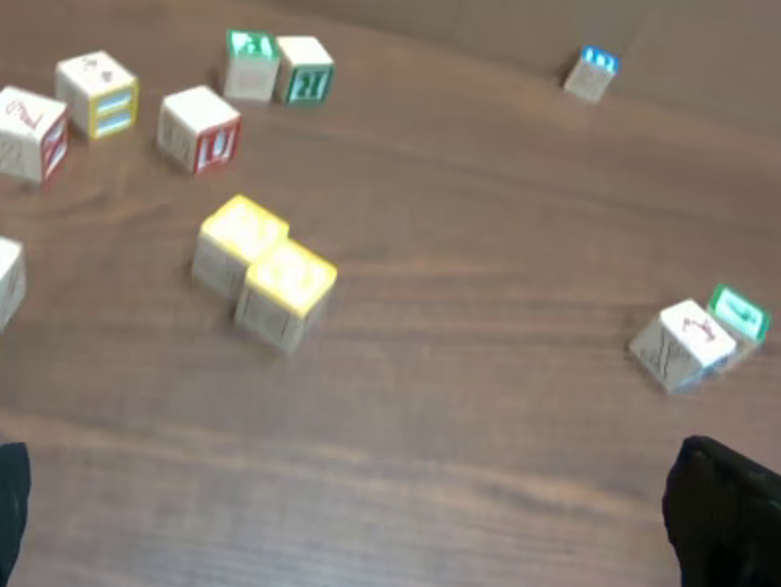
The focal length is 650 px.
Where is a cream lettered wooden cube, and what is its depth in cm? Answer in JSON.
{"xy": [24, 117], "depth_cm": 29.5}
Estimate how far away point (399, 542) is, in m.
0.233
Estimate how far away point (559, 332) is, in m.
0.333
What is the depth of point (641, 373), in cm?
32.6
